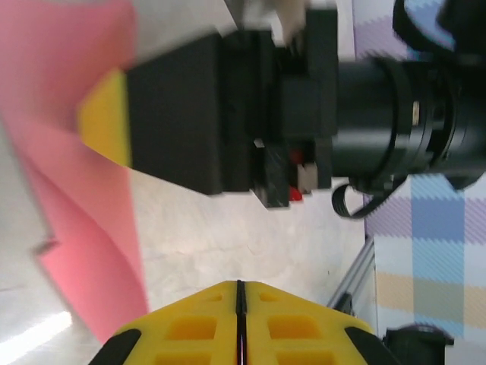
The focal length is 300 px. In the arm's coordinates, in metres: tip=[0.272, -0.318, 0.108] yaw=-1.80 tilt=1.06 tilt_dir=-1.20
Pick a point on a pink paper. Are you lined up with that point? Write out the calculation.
Pink paper: pixel (58, 47)
Going straight down, the gripper lands at: (86, 263)
Gap right in the image ≈ -0.018 m
Gap up in the image ≈ 0.099 m
Image right, in the arm's axes = (cos(yaw), sin(yaw)) = (cos(-1.80), sin(-1.80)) = (-0.227, -0.974)
Image up, in the arm's axes = (-sin(yaw), cos(yaw)) = (0.974, -0.227)
Move = gap right * image right + gap up * image up = -0.018 * (-0.227, -0.974) + 0.099 * (0.974, -0.227) = (0.101, -0.005) m
Goal = tip + move = (0.272, -0.318) + (0.101, -0.005) = (0.373, -0.323) m
Distance to move = sqrt(0.101^2 + (-0.005)^2) = 0.101 m
Lined up (within 0.02 m)? 0.101 >= 0.02, so no
